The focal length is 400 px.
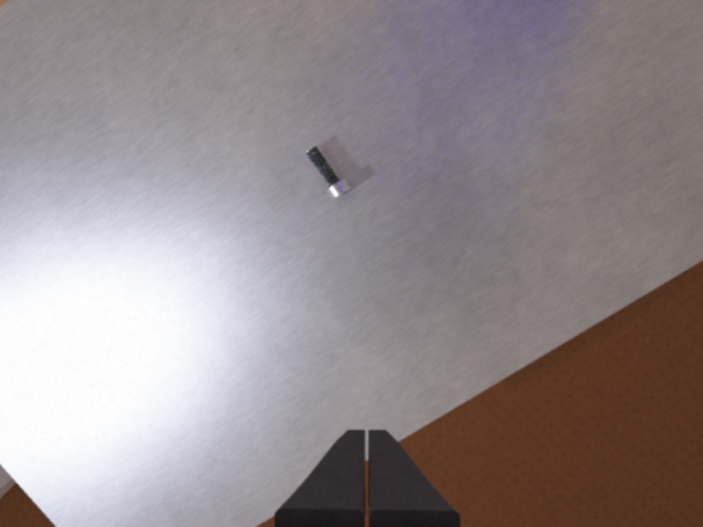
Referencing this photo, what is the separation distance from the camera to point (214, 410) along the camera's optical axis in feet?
1.076

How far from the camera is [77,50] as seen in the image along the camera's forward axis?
286mm

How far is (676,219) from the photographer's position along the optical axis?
11.51 inches

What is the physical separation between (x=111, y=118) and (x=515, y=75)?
0.948ft

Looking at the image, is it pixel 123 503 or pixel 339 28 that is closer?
pixel 339 28

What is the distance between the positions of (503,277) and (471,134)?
0.353 ft

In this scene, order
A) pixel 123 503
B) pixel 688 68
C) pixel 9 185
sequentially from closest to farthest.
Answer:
1. pixel 688 68
2. pixel 9 185
3. pixel 123 503

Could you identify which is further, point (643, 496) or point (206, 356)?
point (643, 496)

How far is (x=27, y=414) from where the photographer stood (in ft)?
1.093

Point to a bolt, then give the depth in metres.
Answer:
[328, 173], 0.282 metres

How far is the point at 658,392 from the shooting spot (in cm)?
115.2

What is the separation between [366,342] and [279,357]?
0.070m

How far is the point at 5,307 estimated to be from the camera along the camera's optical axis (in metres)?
0.318

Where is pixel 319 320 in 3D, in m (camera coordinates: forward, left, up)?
(0.313, 0.025, -0.044)

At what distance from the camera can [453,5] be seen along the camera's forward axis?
0.273 m

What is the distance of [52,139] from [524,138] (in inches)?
13.42

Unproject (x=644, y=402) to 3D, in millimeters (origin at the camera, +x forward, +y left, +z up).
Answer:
(1158, -852, -405)

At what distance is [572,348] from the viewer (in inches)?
44.80
